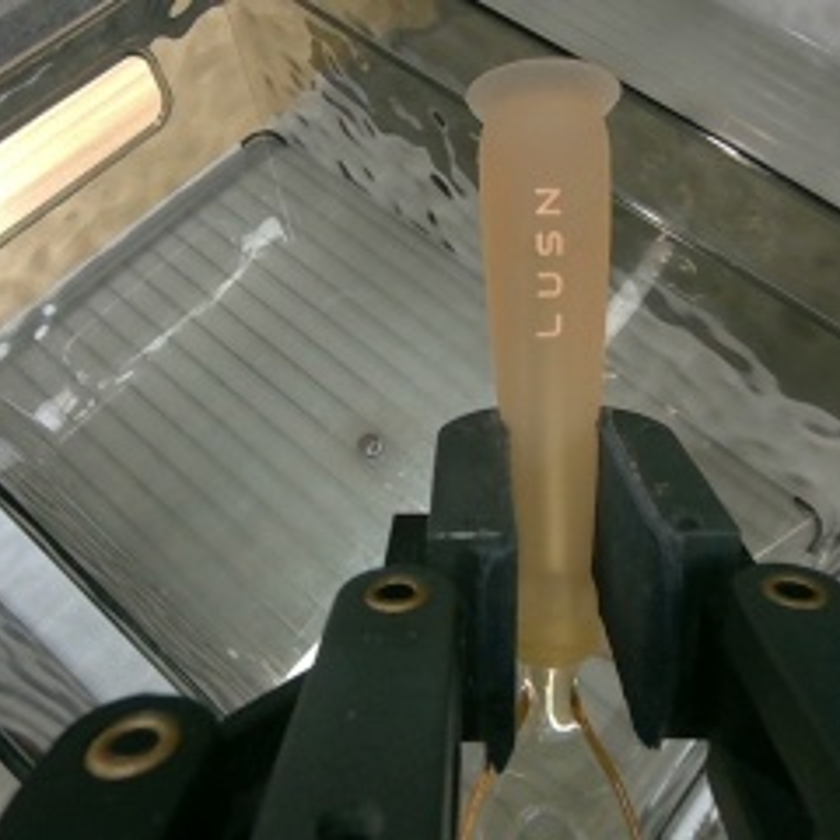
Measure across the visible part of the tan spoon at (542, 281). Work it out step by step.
True size ≈ 7.2 cm
Endpoints: (542, 61), (542, 663)
Size in the image = 663 − 61 = 602 px
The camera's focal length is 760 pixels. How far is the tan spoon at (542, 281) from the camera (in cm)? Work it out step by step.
Depth = focal length × true size / size in the image = 760 × 7.2 / 602 = 9.1 cm
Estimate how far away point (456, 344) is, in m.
0.263
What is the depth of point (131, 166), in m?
0.265
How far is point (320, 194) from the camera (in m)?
0.290
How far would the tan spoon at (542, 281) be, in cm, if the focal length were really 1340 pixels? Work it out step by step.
Depth = focal length × true size / size in the image = 1340 × 7.2 / 602 = 16.0 cm
